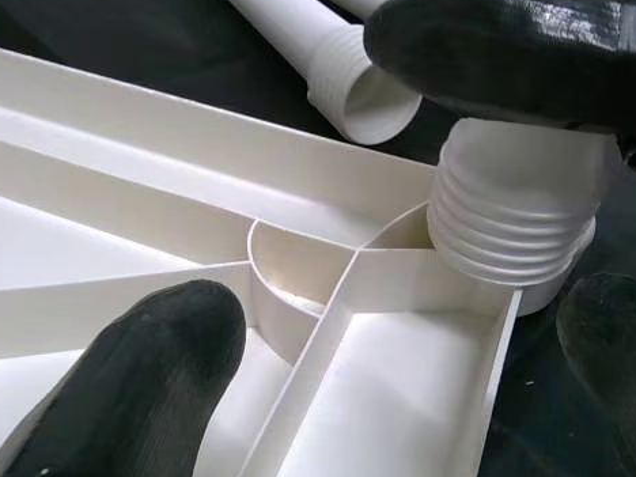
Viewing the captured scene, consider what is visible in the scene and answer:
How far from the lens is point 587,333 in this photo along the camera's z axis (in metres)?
0.09

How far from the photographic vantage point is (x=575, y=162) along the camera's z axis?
14.2 cm

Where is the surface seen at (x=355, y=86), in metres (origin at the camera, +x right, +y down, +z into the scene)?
(0.018, -0.072, 0.266)

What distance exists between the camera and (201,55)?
0.35m

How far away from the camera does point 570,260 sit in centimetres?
17.7

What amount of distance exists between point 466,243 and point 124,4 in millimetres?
346

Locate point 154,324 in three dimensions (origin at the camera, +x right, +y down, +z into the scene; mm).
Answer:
(-22, 12, 76)

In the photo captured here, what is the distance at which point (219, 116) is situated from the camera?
0.24 metres

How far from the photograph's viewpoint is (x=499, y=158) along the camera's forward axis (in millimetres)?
150

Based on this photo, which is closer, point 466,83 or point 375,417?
point 466,83

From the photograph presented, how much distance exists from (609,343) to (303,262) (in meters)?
0.13

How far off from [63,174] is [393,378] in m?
0.15

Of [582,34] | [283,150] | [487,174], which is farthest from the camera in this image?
[283,150]

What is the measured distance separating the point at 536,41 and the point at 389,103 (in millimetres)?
182

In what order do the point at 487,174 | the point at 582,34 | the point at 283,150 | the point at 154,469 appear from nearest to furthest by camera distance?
the point at 154,469 → the point at 582,34 → the point at 487,174 → the point at 283,150

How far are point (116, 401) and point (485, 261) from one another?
128mm

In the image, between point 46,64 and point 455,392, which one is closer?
point 455,392

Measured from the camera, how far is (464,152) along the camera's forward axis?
0.525 feet

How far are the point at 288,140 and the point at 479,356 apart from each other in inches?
4.42

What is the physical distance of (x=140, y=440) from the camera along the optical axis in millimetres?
63

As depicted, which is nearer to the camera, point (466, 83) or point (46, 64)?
point (466, 83)

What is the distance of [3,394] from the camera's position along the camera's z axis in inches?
6.82

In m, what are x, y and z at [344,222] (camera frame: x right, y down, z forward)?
(0.011, -0.006, 0.226)
